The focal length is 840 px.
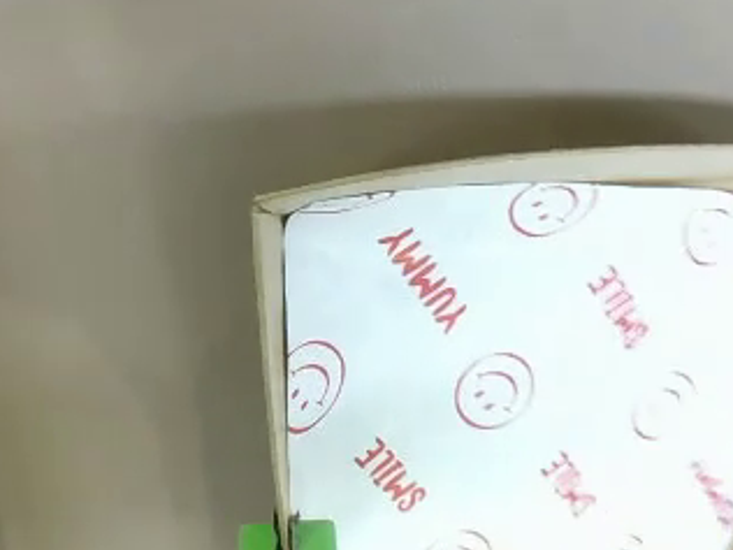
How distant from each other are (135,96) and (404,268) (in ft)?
0.20

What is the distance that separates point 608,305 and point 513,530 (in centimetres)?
5.3

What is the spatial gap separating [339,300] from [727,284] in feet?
0.27

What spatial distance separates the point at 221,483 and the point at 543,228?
89mm

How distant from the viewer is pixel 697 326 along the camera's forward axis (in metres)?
0.17

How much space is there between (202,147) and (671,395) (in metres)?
0.11

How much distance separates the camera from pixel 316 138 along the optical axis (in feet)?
0.52

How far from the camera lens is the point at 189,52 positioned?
0.495 feet

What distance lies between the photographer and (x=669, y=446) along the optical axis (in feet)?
0.58

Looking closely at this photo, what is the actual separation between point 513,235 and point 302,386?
0.05 m

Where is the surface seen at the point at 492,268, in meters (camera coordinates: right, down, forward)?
(0.024, -0.001, 0.156)

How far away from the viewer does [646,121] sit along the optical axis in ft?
0.55

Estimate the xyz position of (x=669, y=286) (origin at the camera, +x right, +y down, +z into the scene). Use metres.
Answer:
(0.062, 0.002, 0.166)

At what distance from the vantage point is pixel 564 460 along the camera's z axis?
17.2 centimetres

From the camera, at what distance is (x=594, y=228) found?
159 millimetres

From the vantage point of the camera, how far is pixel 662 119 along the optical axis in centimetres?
16.8

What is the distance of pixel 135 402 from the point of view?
0.17 metres

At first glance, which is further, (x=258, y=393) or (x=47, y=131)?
(x=258, y=393)

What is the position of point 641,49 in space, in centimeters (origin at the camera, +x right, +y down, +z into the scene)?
(5.7, -4.6, 16.2)
